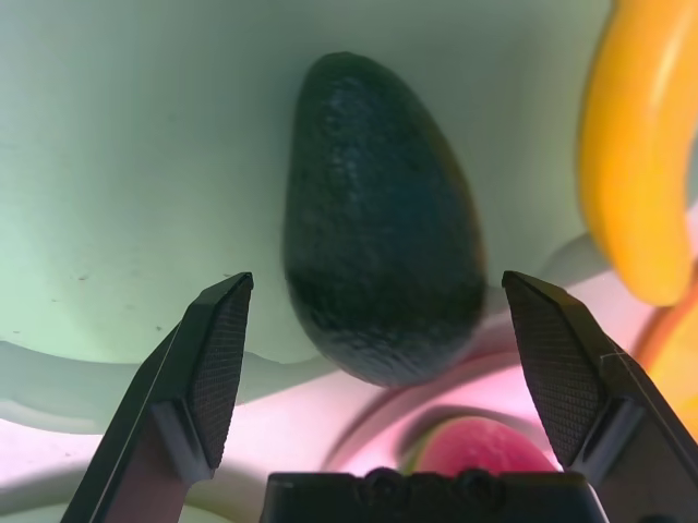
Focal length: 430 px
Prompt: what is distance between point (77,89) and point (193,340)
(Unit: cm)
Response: Estimated: 8.2 centimetres.

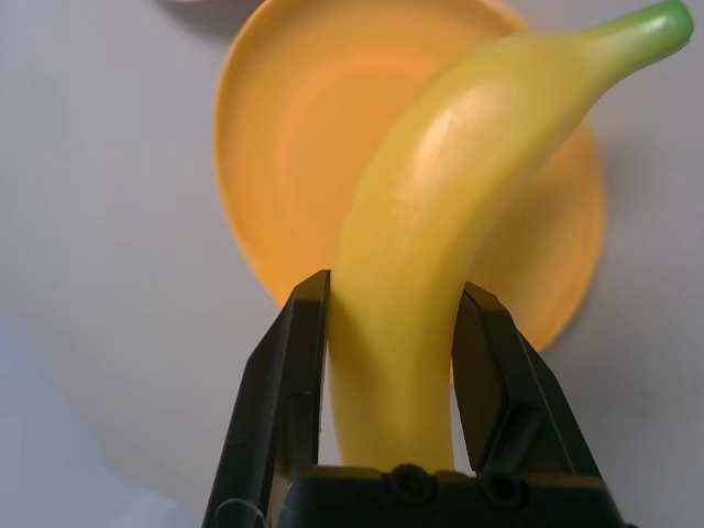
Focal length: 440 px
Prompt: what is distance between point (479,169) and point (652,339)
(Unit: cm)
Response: Estimated: 12.4 centimetres.

